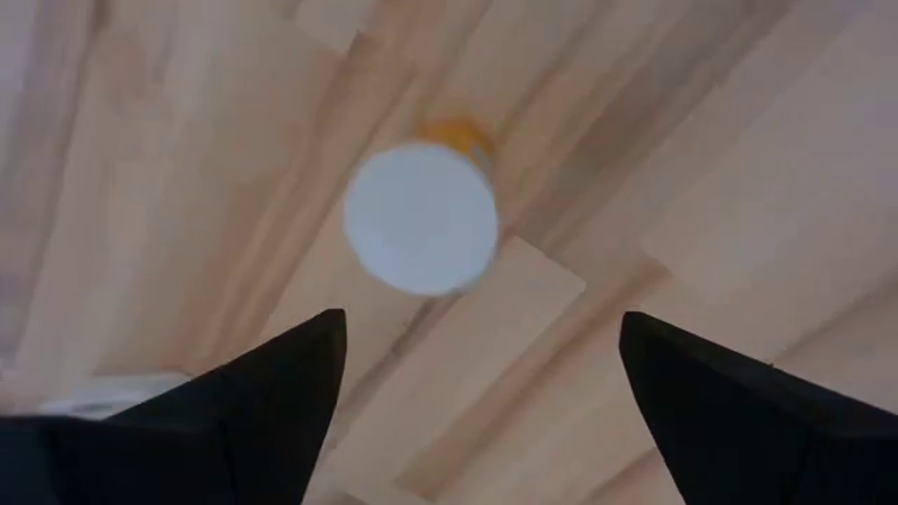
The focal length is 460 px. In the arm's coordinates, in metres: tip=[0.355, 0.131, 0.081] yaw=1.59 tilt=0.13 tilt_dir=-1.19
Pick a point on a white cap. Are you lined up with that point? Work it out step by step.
White cap: at (423, 218)
Going straight down, the gripper lands at: (502, 220)
Gap right in the picture ≈ -0.021 m
Gap up in the picture ≈ 0.022 m
Picture right, in the arm's axes = (cos(yaw), sin(yaw)) = (cos(1.59), sin(1.59)) = (-0.019, 1.000)
Picture up, in the arm's axes = (-sin(yaw), cos(yaw)) = (-1.000, -0.019)
Move = gap right × picture right + gap up × picture up = -0.021 × (-0.019, 1.000) + 0.022 × (-1.000, -0.019) = (-0.022, -0.021) m
Target = tip + move = (0.355, 0.131) + (-0.022, -0.021) = (0.333, 0.110) m
Distance to move = √((-0.022)² + (-0.021)²) = 0.030 m
Lined up (within 0.02 m)? 0.030 ≥ 0.02, so no
